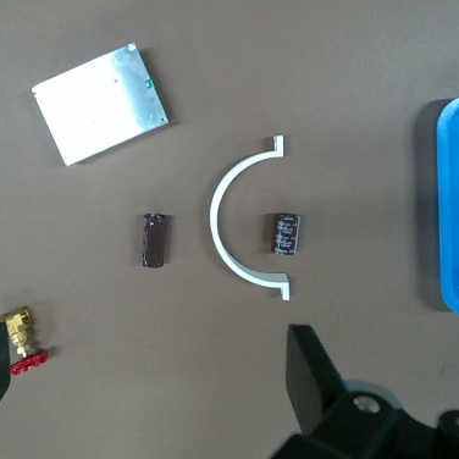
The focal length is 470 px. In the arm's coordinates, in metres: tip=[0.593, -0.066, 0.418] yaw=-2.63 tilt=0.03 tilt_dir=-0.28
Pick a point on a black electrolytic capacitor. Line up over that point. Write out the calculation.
Black electrolytic capacitor: at (285, 234)
Going straight down, the gripper lands at: (177, 199)
Offset right in the image ≈ 0.127 m
Offset up in the image ≈ -0.041 m
Image right, in the arm's axes = (cos(yaw), sin(yaw)) = (cos(-2.63), sin(-2.63)) = (-0.872, -0.490)
Image up, in the arm's axes = (-sin(yaw), cos(yaw)) = (0.490, -0.872)
Move = offset right * image right + offset up * image up = 0.127 * (-0.872, -0.490) + (-0.041) * (0.490, -0.872) = (-0.131, -0.026) m
New position = tip + move = (0.593, -0.066) + (-0.131, -0.026) = (0.462, -0.092) m
Length of the move = sqrt((-0.131)^2 + (-0.026)^2) = 0.134 m
Lined up to begin with (within 0.02 m)? 0.134 >= 0.02, so no
